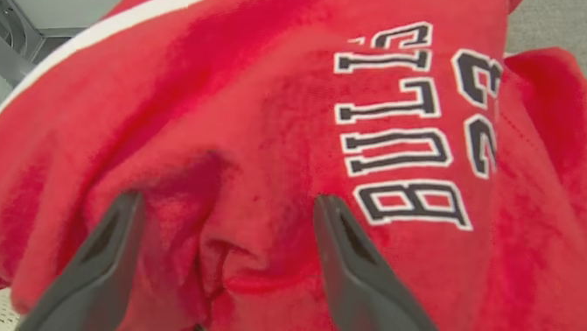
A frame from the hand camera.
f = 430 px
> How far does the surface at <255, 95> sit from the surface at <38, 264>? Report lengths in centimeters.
Approx. 7.1 centimeters.
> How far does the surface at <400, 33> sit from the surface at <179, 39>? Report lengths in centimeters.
Approx. 6.1 centimeters.
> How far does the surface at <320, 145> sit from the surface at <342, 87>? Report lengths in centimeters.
Approx. 1.7 centimeters.
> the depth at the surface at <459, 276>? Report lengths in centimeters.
Approx. 10.4 centimeters.
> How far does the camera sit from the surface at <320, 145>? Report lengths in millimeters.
Approx. 113 millimeters.
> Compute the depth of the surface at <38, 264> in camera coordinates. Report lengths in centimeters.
Approx. 10.0 centimeters.
